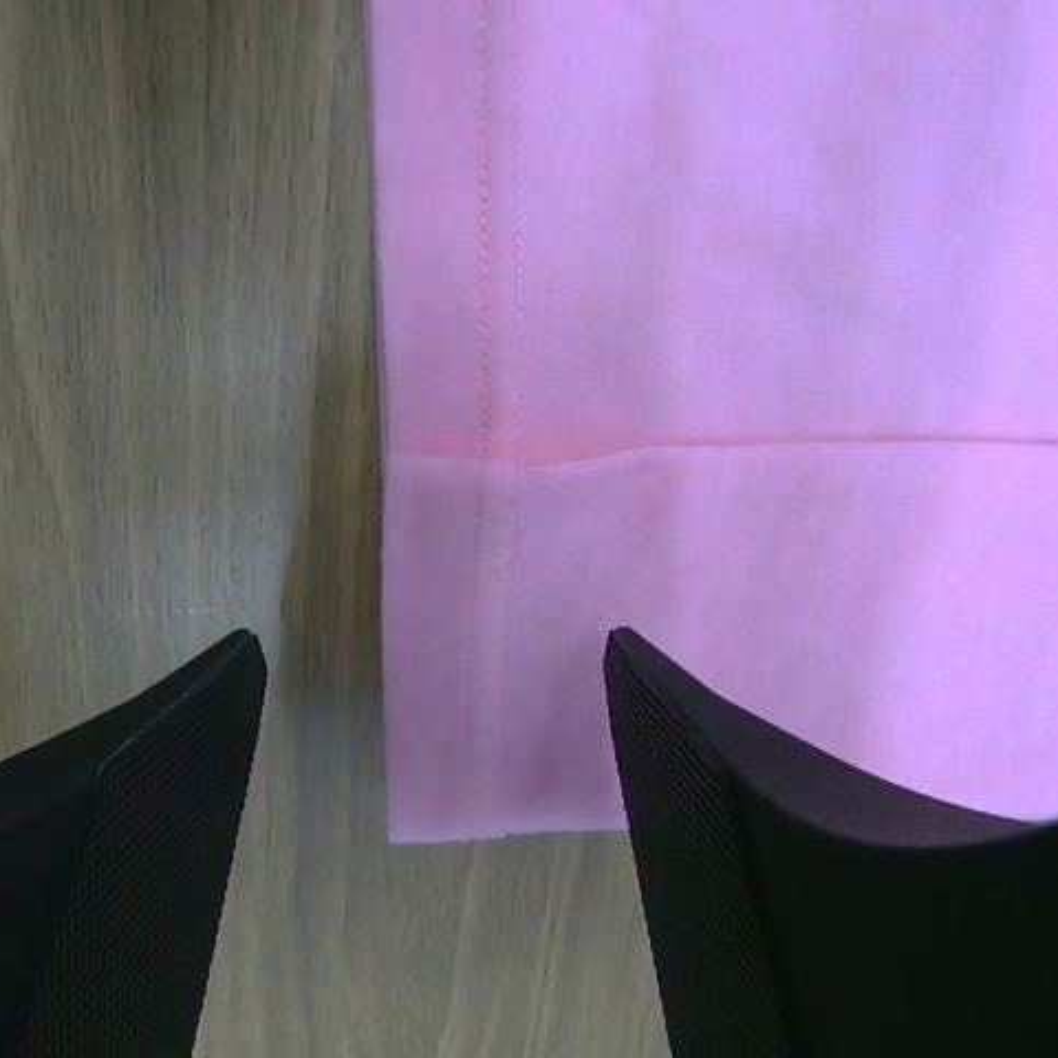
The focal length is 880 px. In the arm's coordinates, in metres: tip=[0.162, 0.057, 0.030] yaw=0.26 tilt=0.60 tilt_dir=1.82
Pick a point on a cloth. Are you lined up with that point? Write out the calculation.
Cloth: pixel (772, 292)
Spot straight below the gripper: (432, 624)
Error right in the picture ≈ 0.057 m
Error up in the picture ≈ 0.058 m
Picture right, in the arm's axes = (cos(yaw), sin(yaw)) = (cos(0.26), sin(0.26)) = (0.966, 0.257)
Picture up, in the arm's axes = (-sin(yaw), cos(yaw)) = (-0.257, 0.966)
Move = error right × picture right + error up × picture up = 0.057 × (0.966, 0.257) + 0.058 × (-0.257, 0.966) = (0.040, 0.071) m
New position = tip + move = (0.162, 0.057) + (0.040, 0.071) = (0.202, 0.128) m
Distance to move = √(0.040² + 0.071²) = 0.081 m
Lined up (within 0.02 m)? 0.081 ≥ 0.02, so no
